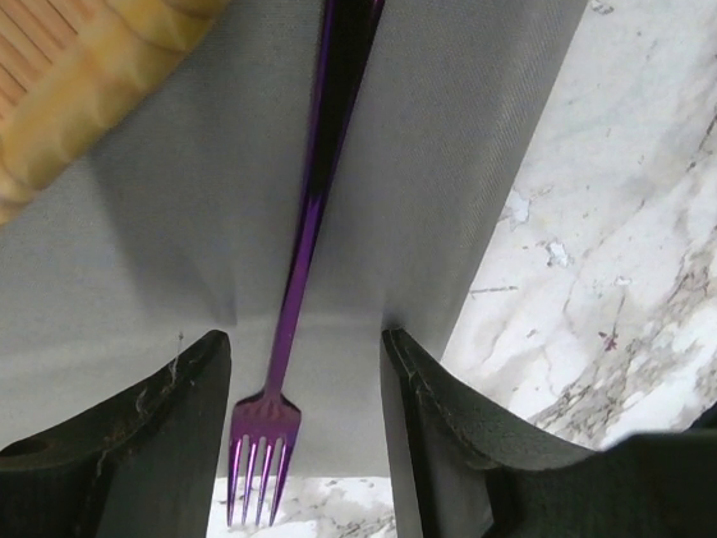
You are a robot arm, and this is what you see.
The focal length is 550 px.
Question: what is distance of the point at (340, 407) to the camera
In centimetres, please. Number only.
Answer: 18.6

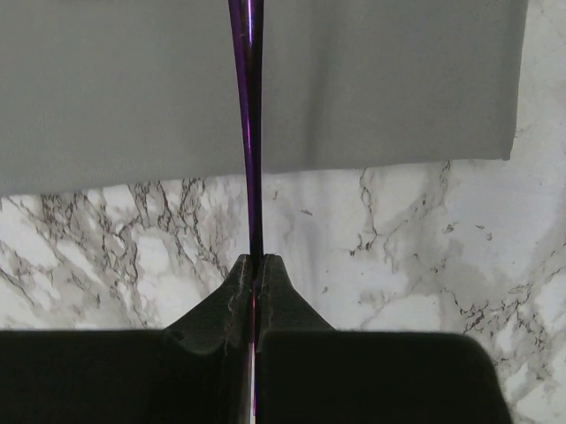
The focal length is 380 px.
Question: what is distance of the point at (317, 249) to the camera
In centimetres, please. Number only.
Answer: 22.4

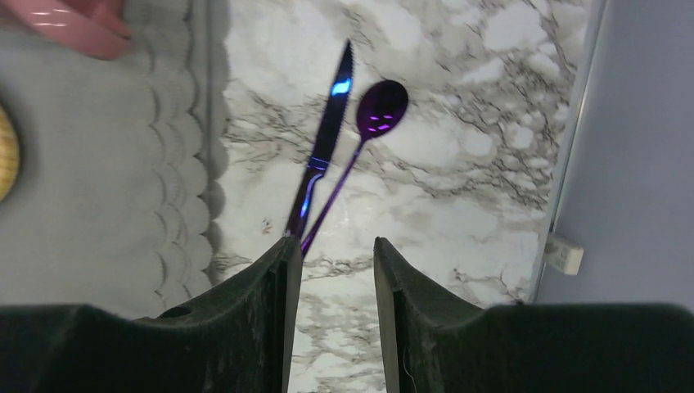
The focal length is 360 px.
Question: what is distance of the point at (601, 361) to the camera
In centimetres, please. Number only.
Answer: 3.0

